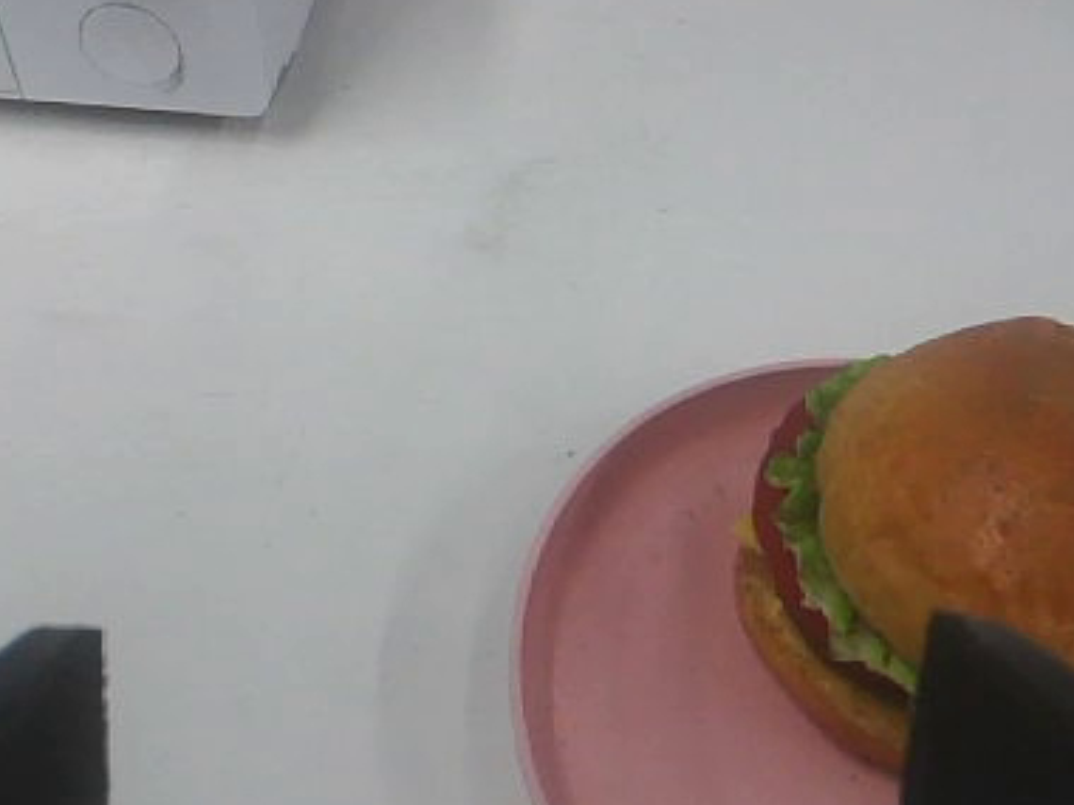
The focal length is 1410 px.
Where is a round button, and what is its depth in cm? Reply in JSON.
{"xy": [128, 43], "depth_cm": 50.0}
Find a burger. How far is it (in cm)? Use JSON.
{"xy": [1013, 470], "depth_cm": 30.6}
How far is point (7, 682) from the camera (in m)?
0.10
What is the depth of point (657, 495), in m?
0.42
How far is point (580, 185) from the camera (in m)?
0.53
